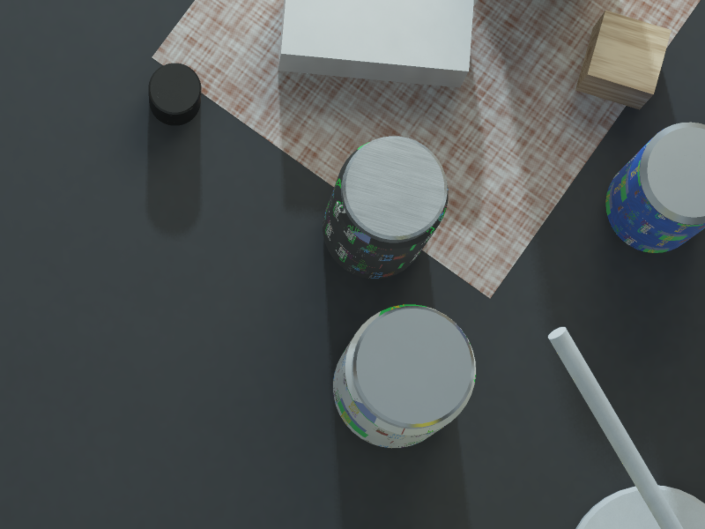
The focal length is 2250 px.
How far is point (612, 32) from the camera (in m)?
1.506
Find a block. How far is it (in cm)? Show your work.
Location: (623, 60)
Endpoints: (611, 101), (635, 20)
Size in pixels = sqrt((635 - 611)^2 + (101 - 20)^2) = 84 px
Real size ≈ 6.0 cm
Distance = focal length * real size / size in pixels = 2250 * 6.0 / 84 = 160.7 cm
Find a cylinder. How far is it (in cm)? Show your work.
Location: (174, 93)
Endpoints: (174, 63), (174, 125)
Size in pixels = 125 - 63 = 62 px
Real size ≈ 4.4 cm
Distance = focal length * real size / size in pixels = 2250 * 4.4 / 62 = 159.7 cm
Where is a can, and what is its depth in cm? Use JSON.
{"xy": [661, 191], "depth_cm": 141.4}
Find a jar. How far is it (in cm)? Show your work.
Location: (404, 376)
Endpoints: (358, 331), (449, 422)
Size in pixels = sqrt((449 - 358)^2 + (422 - 331)^2) = 129 px
Real size ≈ 8.0 cm
Distance = focal length * real size / size in pixels = 2250 * 8.0 / 129 = 139.5 cm
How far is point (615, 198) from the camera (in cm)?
149.7
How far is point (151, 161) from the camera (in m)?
1.516
